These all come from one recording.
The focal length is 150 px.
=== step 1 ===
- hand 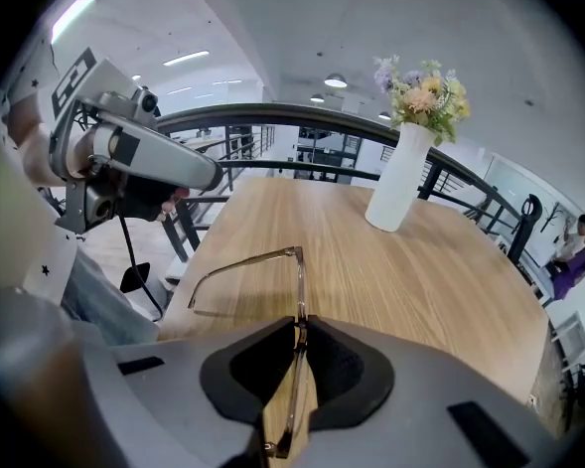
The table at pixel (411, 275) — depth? approx. 8.4 inches
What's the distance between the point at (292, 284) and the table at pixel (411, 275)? approx. 8.4 inches
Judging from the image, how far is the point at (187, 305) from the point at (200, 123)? approx. 25.7 inches
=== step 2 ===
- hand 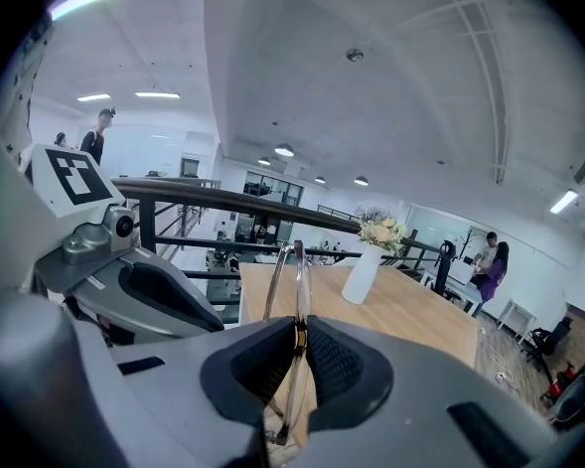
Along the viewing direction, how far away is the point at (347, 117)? approx. 112.0 inches
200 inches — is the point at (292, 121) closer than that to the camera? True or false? true
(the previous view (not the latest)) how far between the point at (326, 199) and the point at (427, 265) approx. 12.0 inches
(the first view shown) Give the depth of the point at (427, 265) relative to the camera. approx. 9.2 inches
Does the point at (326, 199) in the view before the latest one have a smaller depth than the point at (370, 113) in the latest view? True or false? true
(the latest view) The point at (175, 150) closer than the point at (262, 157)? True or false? true
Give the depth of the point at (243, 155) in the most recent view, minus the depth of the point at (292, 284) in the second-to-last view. 205.4 inches
